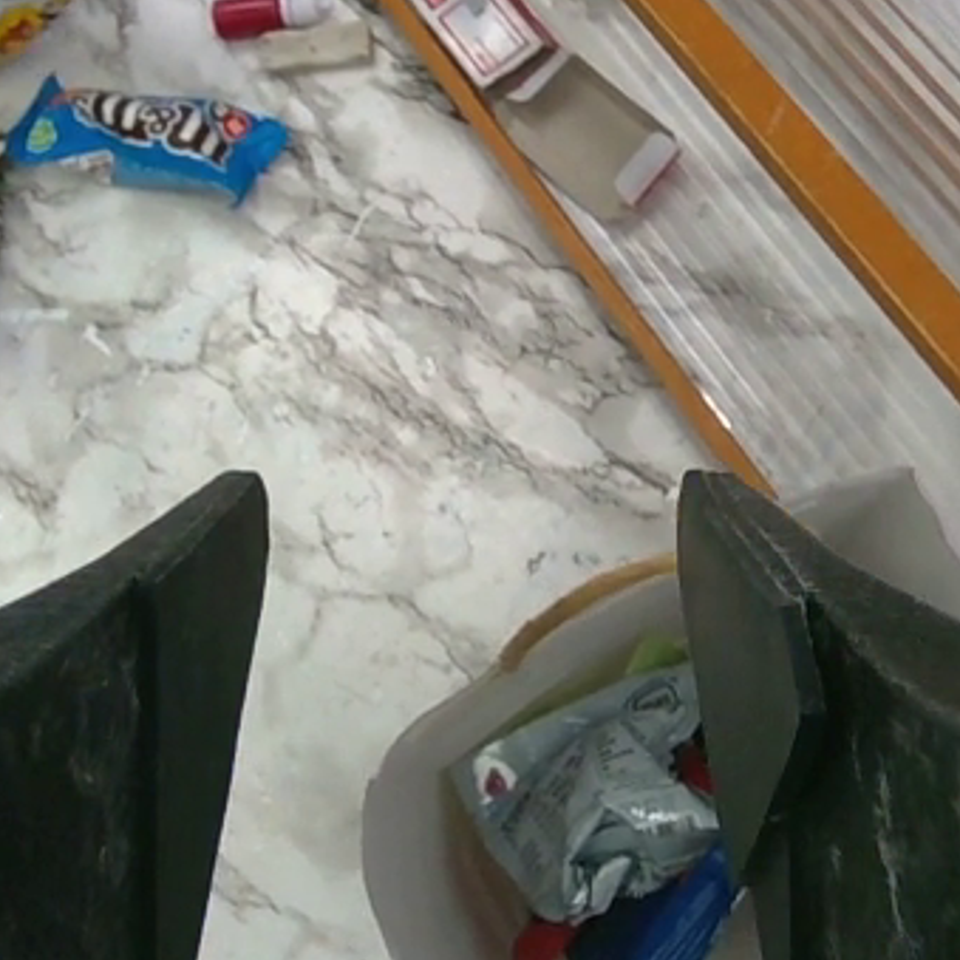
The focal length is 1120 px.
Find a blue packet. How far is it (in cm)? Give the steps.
Position in the image: (174, 143)
Edge pixels: (21, 120), (273, 158)
Size in pixels = √((273 - 21)² + (158 - 120)²) = 255 px
True size ≈ 11.5 cm
Depth = focal length × true size / size in pixels = 1120 × 11.5 / 255 = 50.5 cm
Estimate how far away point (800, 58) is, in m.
0.538
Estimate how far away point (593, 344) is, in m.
0.495
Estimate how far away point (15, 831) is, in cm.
7.2
